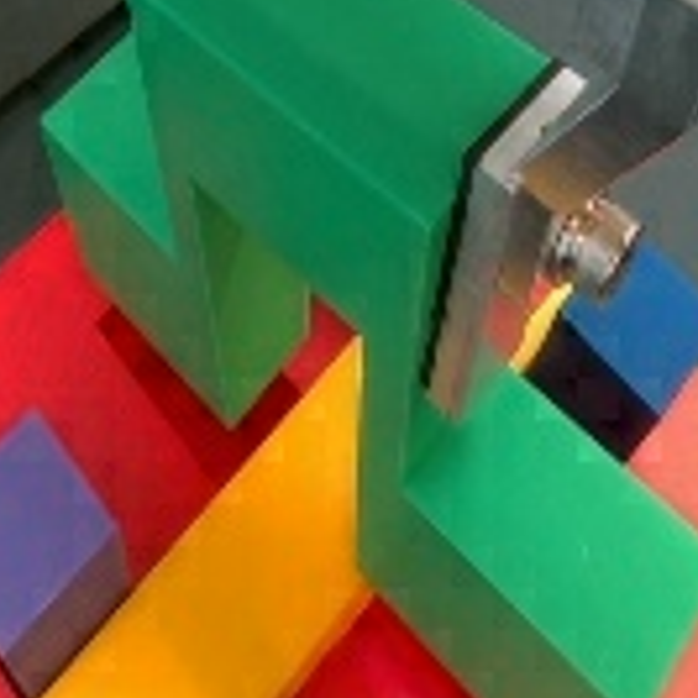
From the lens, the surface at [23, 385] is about 9.4 in away.
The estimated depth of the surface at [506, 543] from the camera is 6.2 in.
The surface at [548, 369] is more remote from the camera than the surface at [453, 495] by 2.3 in.
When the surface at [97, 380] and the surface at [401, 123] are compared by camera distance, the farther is the surface at [97, 380].
